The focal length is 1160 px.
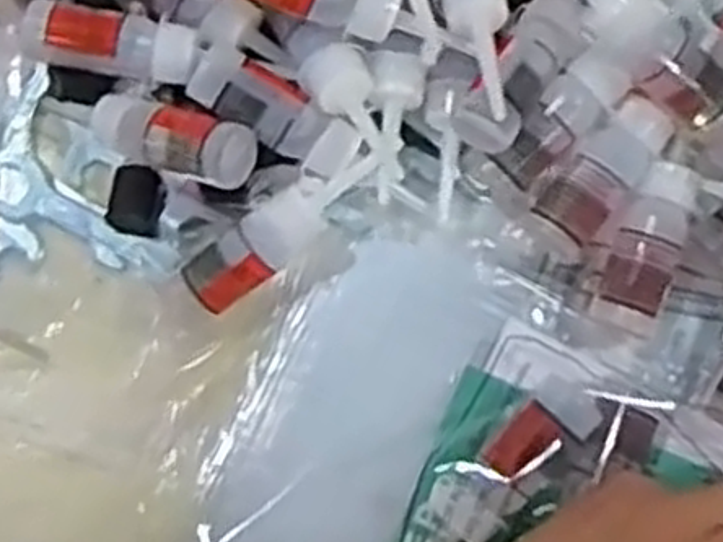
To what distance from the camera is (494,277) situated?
18.93 inches

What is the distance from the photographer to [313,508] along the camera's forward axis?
0.47m

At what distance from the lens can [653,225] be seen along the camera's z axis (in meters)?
0.46

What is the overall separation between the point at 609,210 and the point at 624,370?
6.4cm

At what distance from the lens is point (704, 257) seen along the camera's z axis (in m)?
0.47

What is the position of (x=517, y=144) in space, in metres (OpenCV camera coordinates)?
(0.060, -0.049, 0.450)

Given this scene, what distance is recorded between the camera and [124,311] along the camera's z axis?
0.48m

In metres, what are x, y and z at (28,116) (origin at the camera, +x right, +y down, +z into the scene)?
(-0.144, -0.067, 0.488)

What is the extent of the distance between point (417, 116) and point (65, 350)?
0.17m

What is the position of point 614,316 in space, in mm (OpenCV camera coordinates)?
(99, 17, 462)

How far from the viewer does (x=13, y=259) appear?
1.583ft

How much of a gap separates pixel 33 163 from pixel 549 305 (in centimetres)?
22.5

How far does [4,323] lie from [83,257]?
4.2 cm

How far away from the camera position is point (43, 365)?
1.548ft

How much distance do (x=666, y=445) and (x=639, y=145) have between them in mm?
118

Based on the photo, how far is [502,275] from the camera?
0.48 metres

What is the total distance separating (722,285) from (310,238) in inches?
6.64

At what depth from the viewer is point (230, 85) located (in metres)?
0.44
